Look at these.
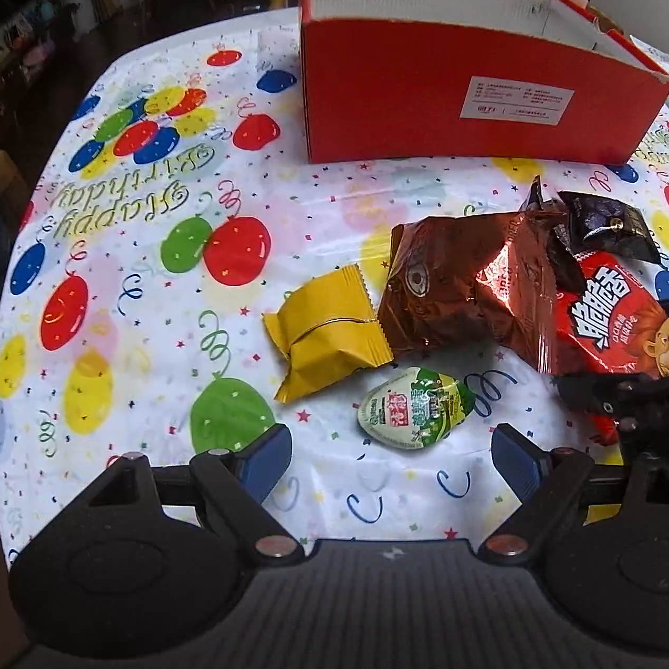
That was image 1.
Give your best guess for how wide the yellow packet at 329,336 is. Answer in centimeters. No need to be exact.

The yellow packet at 329,336 measures 5 cm across.

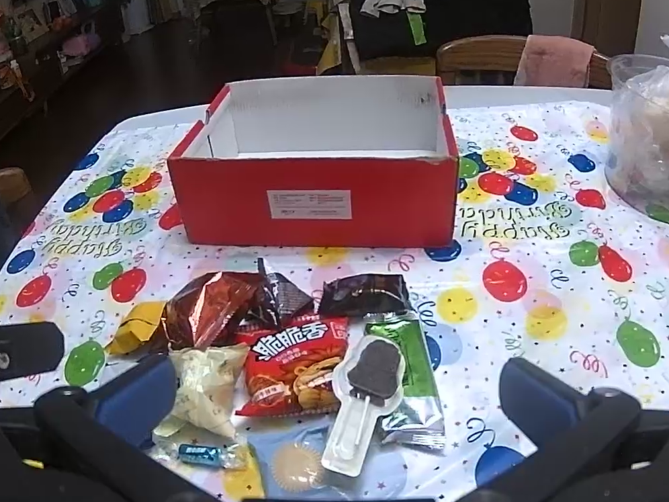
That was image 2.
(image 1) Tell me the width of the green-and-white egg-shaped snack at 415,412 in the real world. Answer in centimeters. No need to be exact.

From the image, the width of the green-and-white egg-shaped snack at 415,412 is estimated at 4 cm.

